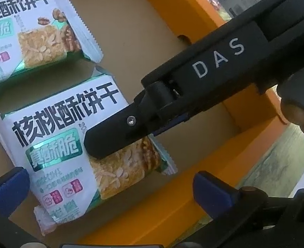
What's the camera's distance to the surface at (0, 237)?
6.2 centimeters.
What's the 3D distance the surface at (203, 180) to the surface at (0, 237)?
9.5 centimeters.
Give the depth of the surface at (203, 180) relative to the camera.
12.8 centimeters.
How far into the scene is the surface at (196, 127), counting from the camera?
25.0 centimeters.
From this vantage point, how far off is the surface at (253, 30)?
9.4 centimeters.
